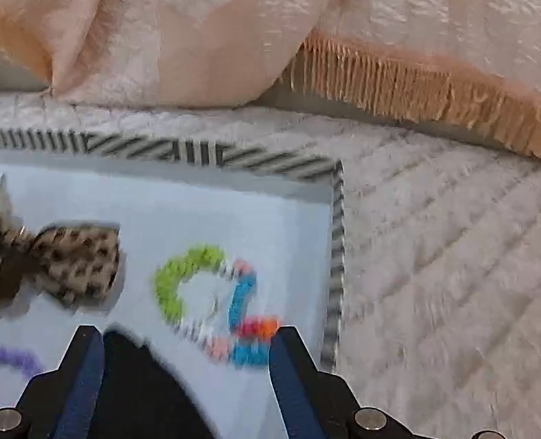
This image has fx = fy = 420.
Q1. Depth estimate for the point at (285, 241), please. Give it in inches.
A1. Roughly 10.3 inches.

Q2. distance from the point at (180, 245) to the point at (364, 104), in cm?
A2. Looks like 18.6 centimetres.

